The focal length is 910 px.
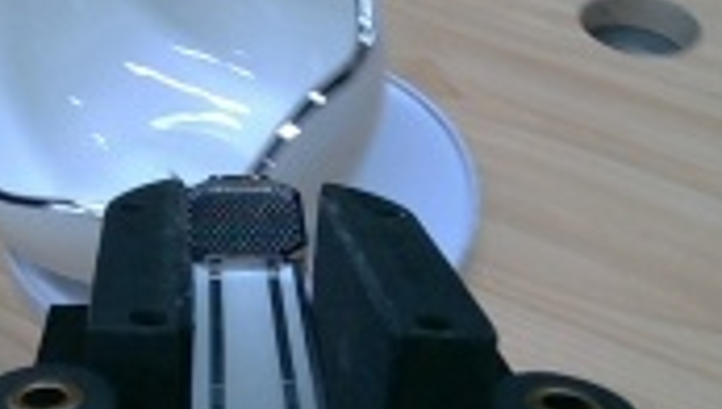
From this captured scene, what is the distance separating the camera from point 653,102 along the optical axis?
391 mm

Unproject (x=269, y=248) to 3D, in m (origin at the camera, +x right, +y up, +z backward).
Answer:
(-0.012, -0.006, -0.121)

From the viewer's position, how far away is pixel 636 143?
0.371m

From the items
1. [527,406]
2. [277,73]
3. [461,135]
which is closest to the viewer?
[527,406]

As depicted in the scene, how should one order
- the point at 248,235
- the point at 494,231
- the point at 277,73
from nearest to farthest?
the point at 248,235
the point at 277,73
the point at 494,231

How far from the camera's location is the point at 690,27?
1.439 feet

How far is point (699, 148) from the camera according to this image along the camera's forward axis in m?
0.372

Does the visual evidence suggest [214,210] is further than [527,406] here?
Yes

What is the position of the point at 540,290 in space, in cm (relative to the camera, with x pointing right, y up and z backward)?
(5.6, -2.8, -31.2)

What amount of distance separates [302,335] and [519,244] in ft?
0.774

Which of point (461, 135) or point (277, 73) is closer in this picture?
point (277, 73)

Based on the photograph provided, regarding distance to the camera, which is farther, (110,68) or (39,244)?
(110,68)

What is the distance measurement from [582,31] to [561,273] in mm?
148

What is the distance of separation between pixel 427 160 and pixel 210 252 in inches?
8.75

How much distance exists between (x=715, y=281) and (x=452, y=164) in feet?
0.301

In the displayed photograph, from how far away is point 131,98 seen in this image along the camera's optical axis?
30.6 centimetres

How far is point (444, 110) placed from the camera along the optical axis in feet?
1.240

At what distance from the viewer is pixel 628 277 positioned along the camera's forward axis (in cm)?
32.0

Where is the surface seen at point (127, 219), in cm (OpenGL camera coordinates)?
(-2.6, -0.2, -9.8)

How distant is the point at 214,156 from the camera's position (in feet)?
0.990

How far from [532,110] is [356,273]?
30.4 cm

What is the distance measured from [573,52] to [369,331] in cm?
34.9

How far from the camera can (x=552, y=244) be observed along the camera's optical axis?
1.078 feet
